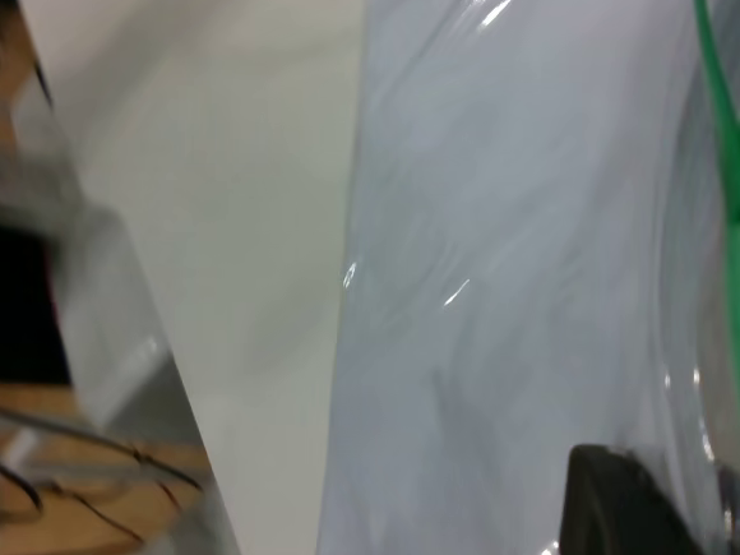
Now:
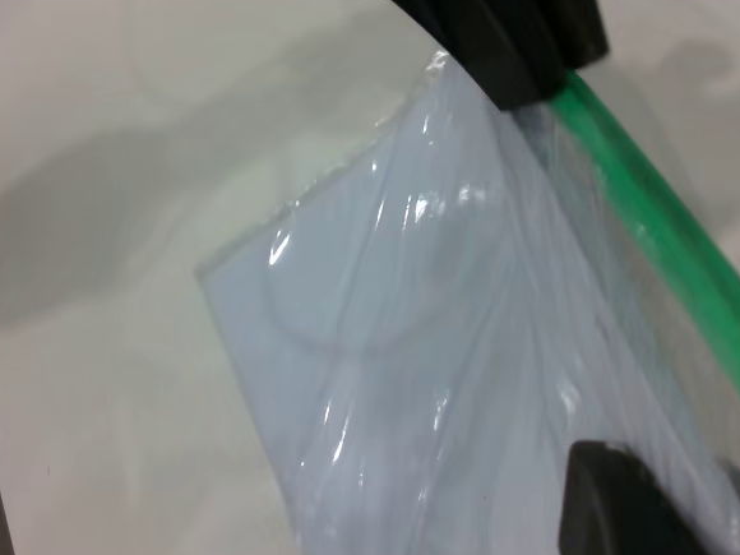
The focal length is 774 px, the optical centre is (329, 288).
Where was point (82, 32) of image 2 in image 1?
out of view
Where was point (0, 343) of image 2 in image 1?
[139, 157]
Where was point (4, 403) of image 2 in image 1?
[149, 213]
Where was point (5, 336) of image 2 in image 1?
[143, 148]
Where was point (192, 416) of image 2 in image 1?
[325, 189]
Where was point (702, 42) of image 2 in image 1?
out of view
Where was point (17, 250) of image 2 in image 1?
[143, 61]
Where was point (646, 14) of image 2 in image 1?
out of view
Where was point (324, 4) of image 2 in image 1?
out of view
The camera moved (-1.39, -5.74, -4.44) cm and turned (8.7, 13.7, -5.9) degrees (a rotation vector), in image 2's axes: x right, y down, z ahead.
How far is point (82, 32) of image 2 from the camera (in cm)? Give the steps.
Same point in image 1: out of view, so can't triangulate
Depth ~ 53.2 cm
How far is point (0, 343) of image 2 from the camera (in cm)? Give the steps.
Same point in image 1: (139, 157)
Lens distortion: small
With the camera's turn undone = (139, 157) rotated by (-8.7, -13.7, 5.9) degrees = (-58, 239)
Parallax in y = 239 - 343 = -104 px
Pixels from centre = 239 - 288 = -49 px
Depth = (focal length * move down - pixels from centre * move ahead) / parallax = (774 * (-5.74) - (-49) * (-4.44)) / (-104) = (-4442.76 - 217.56) / (-104) = -4660.32 / (-104) = 44.8 cm
